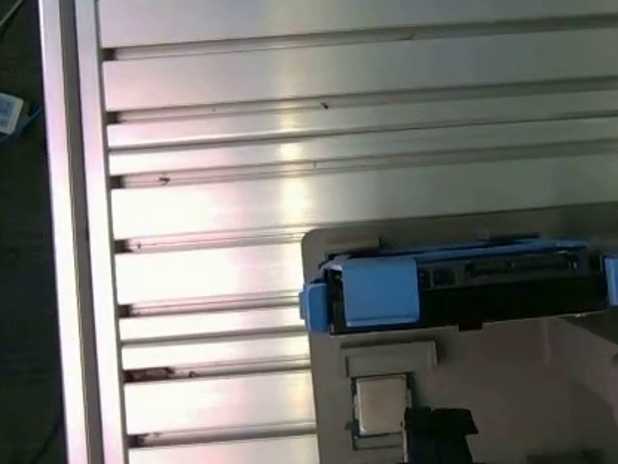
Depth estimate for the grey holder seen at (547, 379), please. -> Its depth is about 35.8 centimetres.
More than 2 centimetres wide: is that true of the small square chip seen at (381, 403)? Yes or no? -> Yes.
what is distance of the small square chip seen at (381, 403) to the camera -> 34.6 centimetres, roughly.
